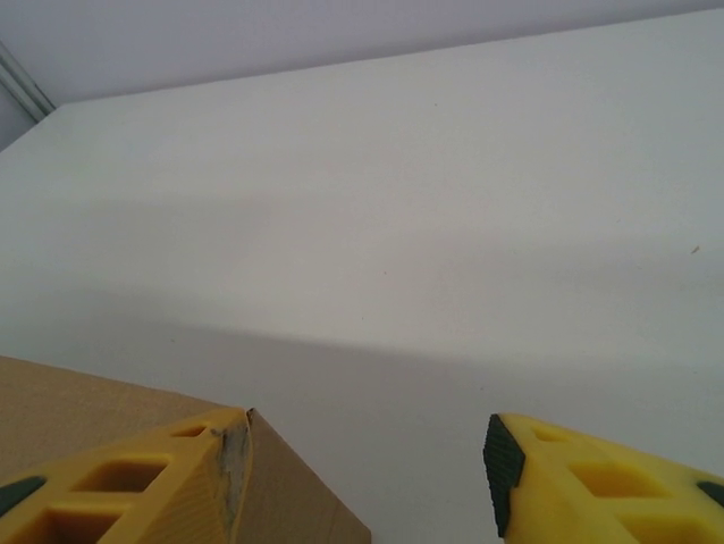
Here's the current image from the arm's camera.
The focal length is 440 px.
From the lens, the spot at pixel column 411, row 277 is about 0.252 metres away.
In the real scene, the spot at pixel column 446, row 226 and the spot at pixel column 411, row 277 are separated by 0.044 metres, point to point.
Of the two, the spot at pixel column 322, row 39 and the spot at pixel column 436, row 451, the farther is the spot at pixel column 322, row 39.
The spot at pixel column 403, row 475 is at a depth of 0.181 metres.
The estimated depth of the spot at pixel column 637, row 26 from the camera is 0.369 metres.
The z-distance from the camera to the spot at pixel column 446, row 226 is 0.271 metres.
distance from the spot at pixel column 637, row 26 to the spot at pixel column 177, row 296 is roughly 0.427 metres
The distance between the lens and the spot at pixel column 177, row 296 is 0.296 metres.
